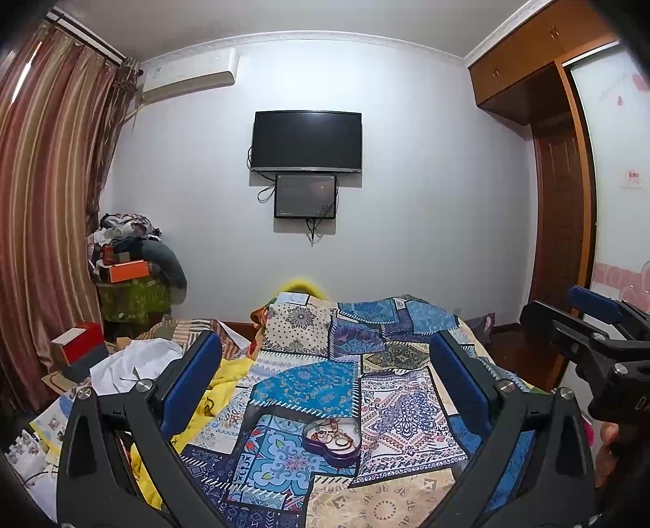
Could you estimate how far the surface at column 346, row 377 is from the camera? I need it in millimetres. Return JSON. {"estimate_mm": 558}
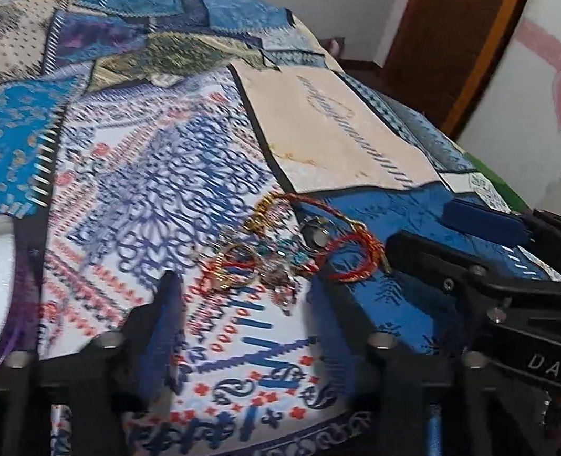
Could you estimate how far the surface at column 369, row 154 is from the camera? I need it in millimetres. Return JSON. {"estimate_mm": 260}
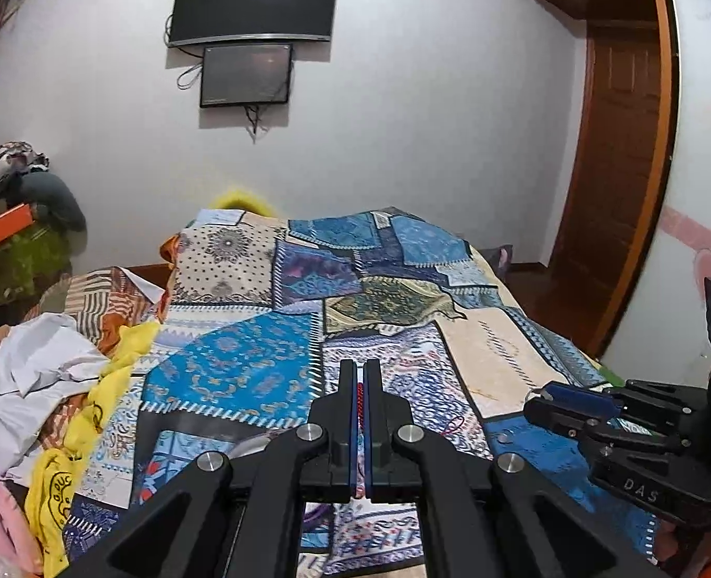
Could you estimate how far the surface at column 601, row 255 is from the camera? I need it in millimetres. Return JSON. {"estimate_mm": 1509}
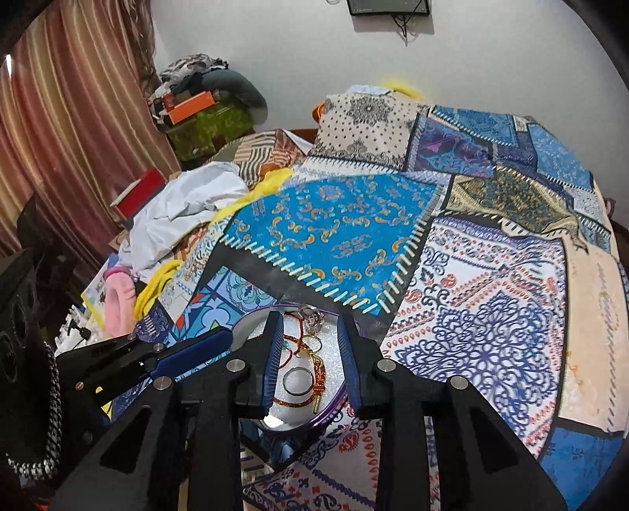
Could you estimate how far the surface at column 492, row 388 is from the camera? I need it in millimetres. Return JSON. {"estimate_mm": 99}
